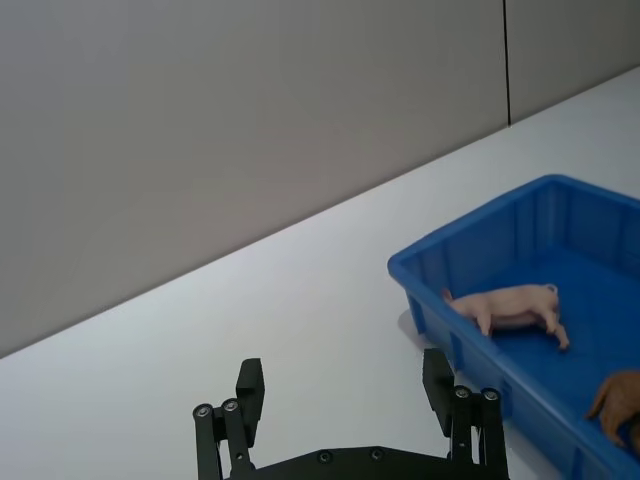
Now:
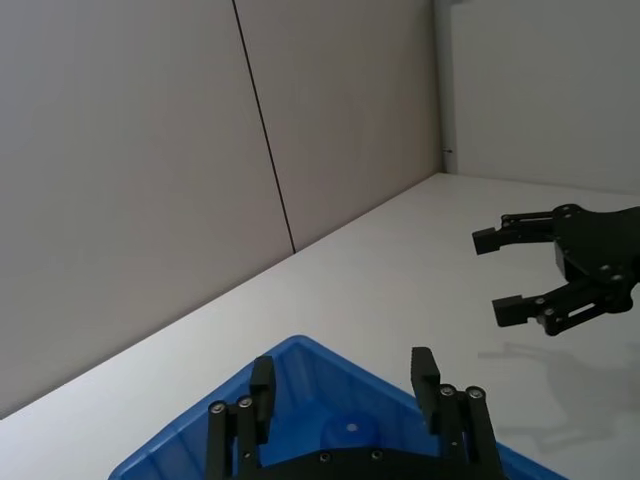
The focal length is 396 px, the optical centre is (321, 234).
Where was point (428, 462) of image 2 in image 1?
on the gripper
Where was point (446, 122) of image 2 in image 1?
out of view
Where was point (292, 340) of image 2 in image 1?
[546, 179]
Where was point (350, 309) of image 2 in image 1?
[588, 175]
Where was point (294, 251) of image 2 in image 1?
[509, 123]
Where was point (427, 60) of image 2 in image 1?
out of view
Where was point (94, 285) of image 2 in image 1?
[330, 135]
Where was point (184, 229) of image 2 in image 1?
[407, 88]
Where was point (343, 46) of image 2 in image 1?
out of view
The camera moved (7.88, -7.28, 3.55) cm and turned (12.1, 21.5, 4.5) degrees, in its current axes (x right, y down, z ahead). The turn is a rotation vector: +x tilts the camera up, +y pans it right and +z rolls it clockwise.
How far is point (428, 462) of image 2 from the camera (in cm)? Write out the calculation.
Match in image 1: it moves with the camera, so can't triangulate
Depth ≈ 12.5 cm
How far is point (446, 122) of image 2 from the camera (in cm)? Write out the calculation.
Match in image 1: out of view, so can't triangulate
Depth ≈ 79.1 cm
